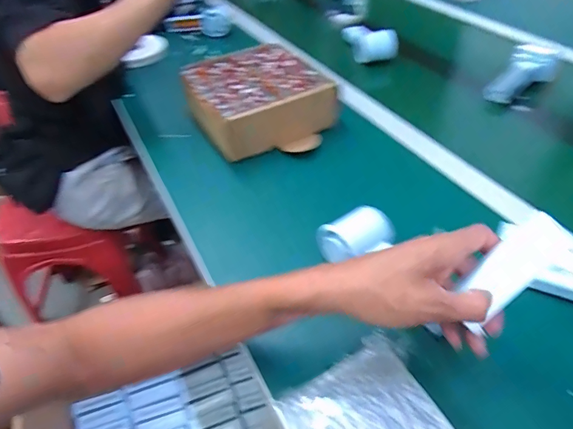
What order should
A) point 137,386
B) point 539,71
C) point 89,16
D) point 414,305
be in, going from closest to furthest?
1. point 414,305
2. point 89,16
3. point 539,71
4. point 137,386

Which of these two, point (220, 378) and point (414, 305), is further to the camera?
point (220, 378)

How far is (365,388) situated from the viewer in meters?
0.363

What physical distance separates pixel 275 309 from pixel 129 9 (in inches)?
20.04

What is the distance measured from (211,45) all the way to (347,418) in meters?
0.826

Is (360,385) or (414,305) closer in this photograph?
(414,305)

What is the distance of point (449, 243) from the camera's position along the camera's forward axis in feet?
1.017

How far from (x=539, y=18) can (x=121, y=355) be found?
1.136m

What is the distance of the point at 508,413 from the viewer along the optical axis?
15.12 inches

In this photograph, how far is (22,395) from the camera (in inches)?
12.73

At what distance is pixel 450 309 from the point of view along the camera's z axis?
0.951 ft

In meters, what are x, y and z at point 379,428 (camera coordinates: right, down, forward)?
(0.076, 0.175, 0.340)

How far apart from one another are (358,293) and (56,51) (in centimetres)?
51.9

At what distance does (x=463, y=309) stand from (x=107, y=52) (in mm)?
587

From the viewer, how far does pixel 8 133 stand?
0.790 meters

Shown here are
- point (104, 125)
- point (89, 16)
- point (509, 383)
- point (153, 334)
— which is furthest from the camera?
point (104, 125)

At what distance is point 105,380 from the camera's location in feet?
1.128

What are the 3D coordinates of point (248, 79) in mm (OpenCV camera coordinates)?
(-58, -206, 636)

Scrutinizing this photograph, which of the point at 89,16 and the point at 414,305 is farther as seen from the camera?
the point at 89,16

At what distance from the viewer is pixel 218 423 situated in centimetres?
86.9

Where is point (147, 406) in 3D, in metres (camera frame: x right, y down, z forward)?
(-0.300, 0.416, 0.903)

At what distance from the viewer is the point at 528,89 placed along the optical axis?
2.443 ft

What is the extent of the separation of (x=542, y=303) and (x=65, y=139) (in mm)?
839
